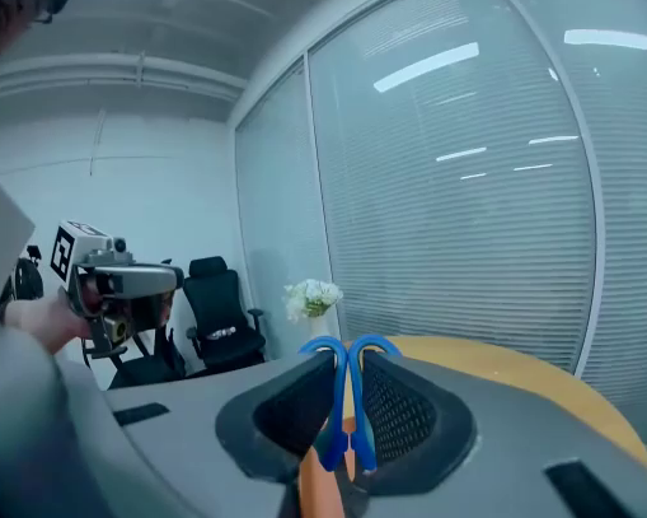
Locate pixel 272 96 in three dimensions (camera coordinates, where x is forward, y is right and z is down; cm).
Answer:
(118.5, -41.7, -122.0)

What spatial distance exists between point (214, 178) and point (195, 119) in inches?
28.58

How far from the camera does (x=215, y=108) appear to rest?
1.69m

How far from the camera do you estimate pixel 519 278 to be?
42.6 centimetres

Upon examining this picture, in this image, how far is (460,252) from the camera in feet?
1.84

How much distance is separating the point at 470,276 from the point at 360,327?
59.7 centimetres

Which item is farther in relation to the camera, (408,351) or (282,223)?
(282,223)

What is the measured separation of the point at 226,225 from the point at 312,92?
1.43 m

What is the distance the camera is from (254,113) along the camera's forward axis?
54.11 inches

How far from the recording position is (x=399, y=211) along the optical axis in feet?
2.32

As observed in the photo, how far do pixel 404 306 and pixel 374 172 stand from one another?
58.9 centimetres

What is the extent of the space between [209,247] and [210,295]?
455 millimetres

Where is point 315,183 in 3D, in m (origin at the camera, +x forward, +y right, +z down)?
(0.994, -0.046, -0.403)

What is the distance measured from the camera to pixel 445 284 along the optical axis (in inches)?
24.28

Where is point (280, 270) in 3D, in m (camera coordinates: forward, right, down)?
(1.379, -0.312, 0.082)

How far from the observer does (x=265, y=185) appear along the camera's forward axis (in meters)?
1.36

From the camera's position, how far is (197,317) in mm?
1553

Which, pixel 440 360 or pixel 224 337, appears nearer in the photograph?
pixel 440 360

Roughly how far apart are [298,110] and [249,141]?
661mm

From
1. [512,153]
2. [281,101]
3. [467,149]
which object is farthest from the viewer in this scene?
[281,101]

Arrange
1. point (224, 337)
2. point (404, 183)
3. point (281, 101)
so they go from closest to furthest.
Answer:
point (404, 183), point (281, 101), point (224, 337)

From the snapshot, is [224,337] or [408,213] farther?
[224,337]

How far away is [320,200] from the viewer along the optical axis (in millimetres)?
984
